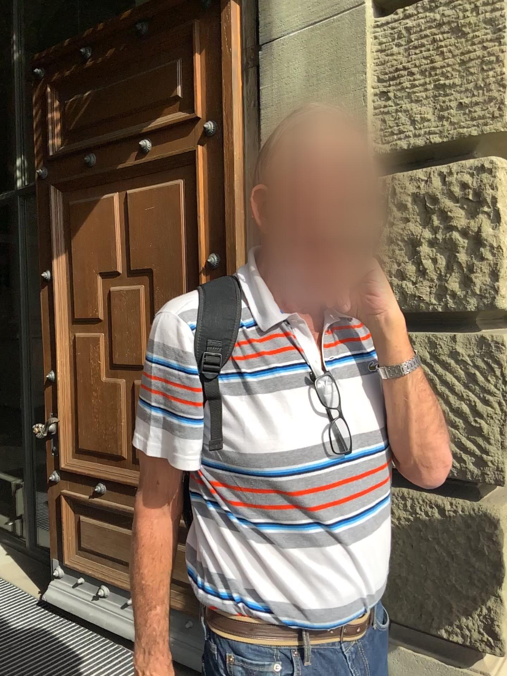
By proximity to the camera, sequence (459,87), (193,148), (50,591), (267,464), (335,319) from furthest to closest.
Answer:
(50,591) → (193,148) → (459,87) → (335,319) → (267,464)

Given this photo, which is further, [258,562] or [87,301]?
[87,301]

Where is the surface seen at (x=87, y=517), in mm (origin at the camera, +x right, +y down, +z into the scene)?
(-829, 938, 2828)

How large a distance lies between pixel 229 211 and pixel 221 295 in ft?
4.20

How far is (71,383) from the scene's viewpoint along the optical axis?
2.85 metres

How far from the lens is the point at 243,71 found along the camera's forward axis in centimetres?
213

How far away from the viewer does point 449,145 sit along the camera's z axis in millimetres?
1702

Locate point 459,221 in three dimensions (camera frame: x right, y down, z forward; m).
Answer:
(0.61, -0.32, 1.65)

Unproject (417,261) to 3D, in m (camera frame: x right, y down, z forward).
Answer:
(0.51, -0.21, 1.75)

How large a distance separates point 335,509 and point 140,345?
5.98 feet

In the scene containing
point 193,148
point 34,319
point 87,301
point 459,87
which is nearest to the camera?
point 459,87

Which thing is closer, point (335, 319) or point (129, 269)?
point (335, 319)

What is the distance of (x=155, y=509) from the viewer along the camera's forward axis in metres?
1.00

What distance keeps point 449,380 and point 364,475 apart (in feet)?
2.93

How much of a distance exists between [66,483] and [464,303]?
222 cm

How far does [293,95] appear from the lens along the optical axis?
2.01 m

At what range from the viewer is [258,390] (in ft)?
2.98

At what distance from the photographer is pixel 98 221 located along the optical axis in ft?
8.85

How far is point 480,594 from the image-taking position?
166 centimetres

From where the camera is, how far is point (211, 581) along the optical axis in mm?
871

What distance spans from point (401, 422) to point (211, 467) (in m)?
0.31

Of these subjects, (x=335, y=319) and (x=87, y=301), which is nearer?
(x=335, y=319)

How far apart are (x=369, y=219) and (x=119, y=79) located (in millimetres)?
1451
